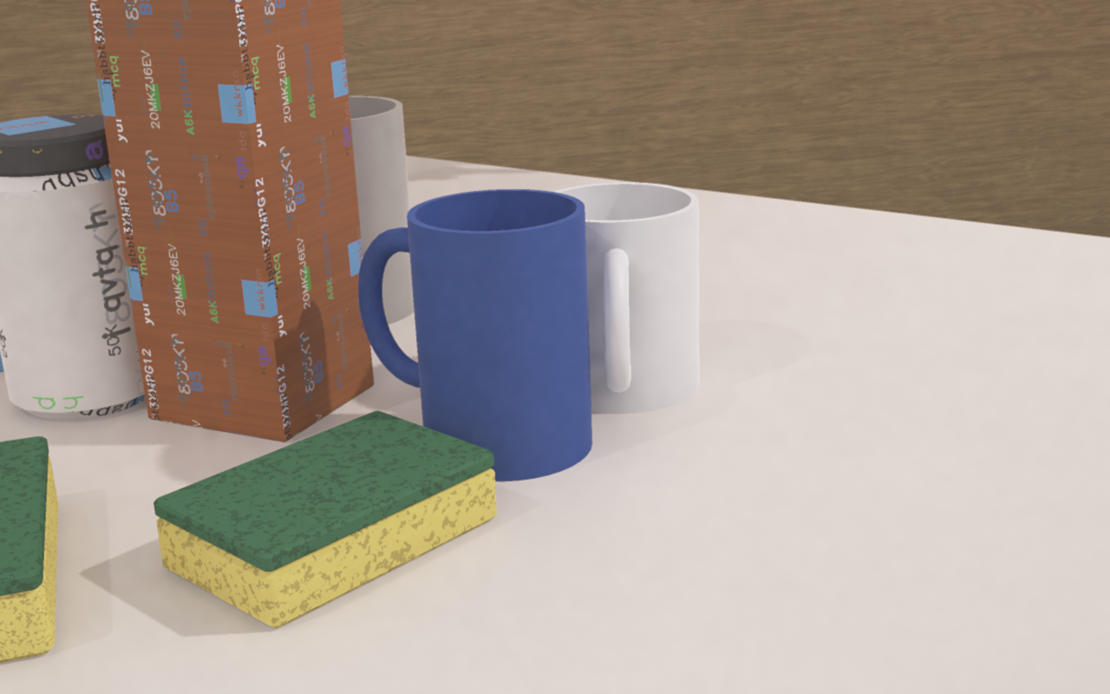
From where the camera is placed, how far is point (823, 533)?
0.477 meters

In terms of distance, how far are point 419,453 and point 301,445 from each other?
0.045 m

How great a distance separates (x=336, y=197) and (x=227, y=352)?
0.079 m

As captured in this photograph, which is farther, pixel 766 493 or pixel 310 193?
pixel 310 193

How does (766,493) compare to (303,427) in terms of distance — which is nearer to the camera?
(766,493)

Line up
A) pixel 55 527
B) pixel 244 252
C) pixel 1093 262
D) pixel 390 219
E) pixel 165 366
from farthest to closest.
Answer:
pixel 1093 262, pixel 390 219, pixel 165 366, pixel 244 252, pixel 55 527

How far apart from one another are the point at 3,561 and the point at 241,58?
0.204 meters

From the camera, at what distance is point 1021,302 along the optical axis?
702 millimetres

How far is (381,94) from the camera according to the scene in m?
3.102

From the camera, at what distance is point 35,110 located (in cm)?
293.0

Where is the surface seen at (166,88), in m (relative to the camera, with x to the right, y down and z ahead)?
(-0.151, -0.100, 0.535)

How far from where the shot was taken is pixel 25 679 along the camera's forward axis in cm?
41.0

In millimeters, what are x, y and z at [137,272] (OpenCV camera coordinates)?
(-173, -31, 573)

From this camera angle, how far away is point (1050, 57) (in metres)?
3.496

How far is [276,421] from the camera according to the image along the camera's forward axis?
0.567 metres

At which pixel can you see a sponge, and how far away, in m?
(324,514), 0.446 m

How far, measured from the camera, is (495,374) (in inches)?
20.13

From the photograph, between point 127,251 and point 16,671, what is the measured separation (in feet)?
0.686
